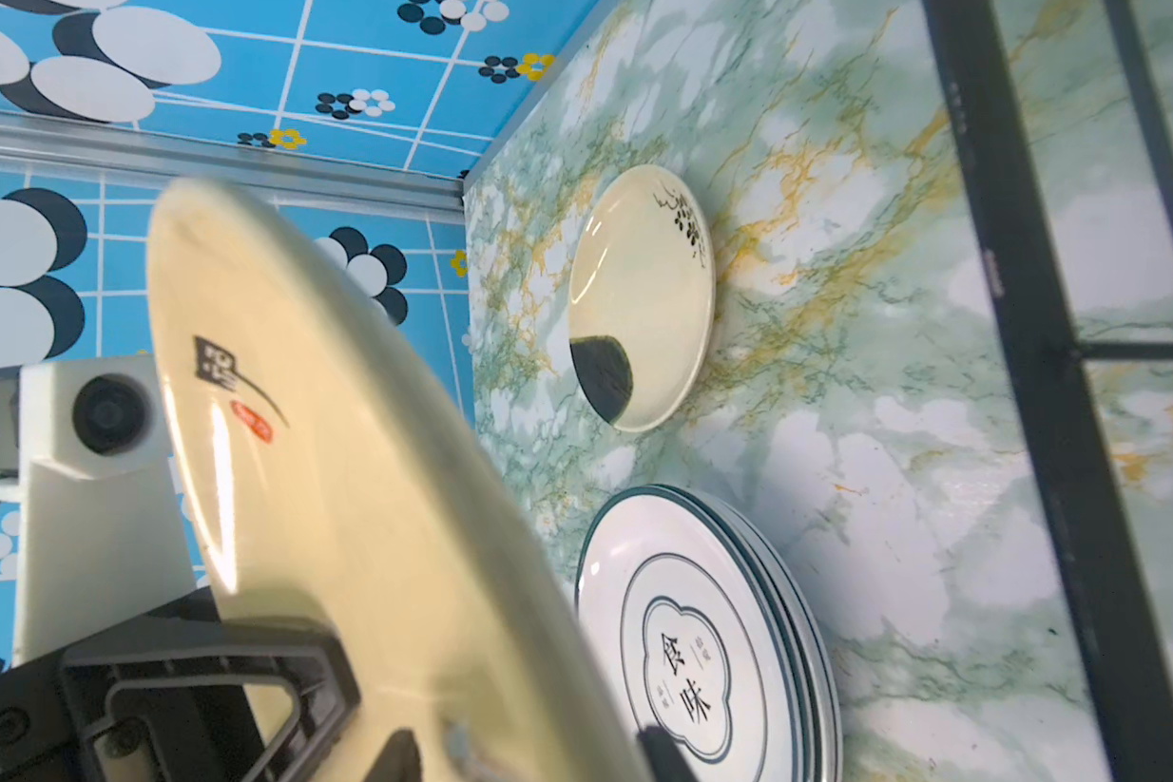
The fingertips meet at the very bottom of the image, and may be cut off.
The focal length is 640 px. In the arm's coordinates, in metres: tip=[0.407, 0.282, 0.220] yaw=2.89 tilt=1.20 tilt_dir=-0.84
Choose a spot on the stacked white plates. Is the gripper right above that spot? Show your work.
Stacked white plates: at (695, 662)
Spot straight below the gripper: (1168, 624)
Offset right in the image ≈ -0.159 m
Offset up in the image ≈ -0.048 m
Image right, in the arm's axes = (cos(yaw), sin(yaw)) = (cos(2.89), sin(2.89)) = (-0.969, 0.249)
Image up, in the arm's axes = (-sin(yaw), cos(yaw)) = (-0.249, -0.969)
Move = offset right × image right + offset up × image up = -0.159 × (-0.969, 0.249) + (-0.048) × (-0.249, -0.969) = (0.166, 0.007) m
Goal = tip + move = (0.407, 0.282) + (0.166, 0.007) = (0.573, 0.289) m
Length of the move = √(0.166² + 0.007²) = 0.166 m
Lined up (within 0.02 m)? 0.166 ≥ 0.02, so no
